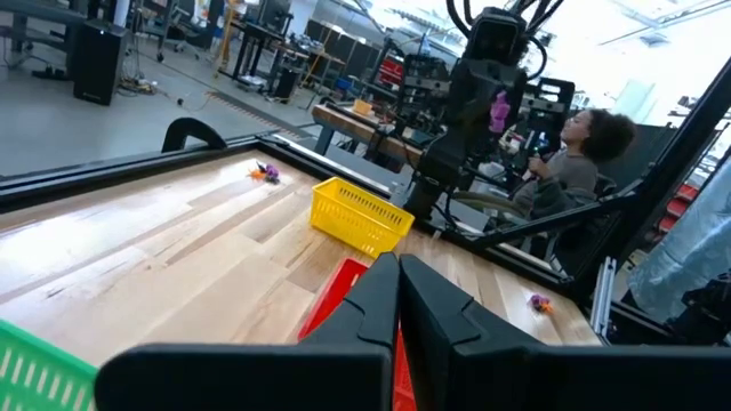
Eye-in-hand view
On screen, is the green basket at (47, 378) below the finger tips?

yes

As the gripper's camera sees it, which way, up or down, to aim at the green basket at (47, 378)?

down

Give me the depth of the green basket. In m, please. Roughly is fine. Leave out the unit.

0.18

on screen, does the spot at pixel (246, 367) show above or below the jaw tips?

below

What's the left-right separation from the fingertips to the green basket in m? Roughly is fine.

left: 0.17

